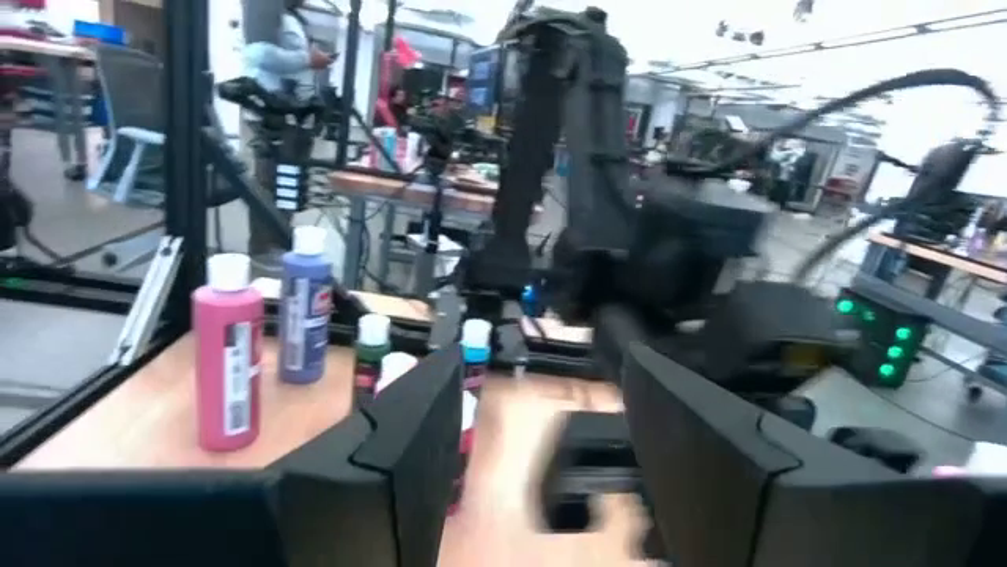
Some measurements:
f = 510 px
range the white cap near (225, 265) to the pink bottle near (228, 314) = 4 cm.
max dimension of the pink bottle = 16 cm.
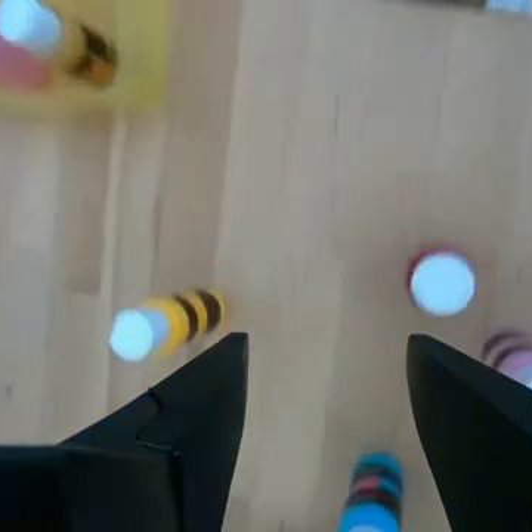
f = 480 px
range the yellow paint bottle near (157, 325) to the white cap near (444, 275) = 15 cm.
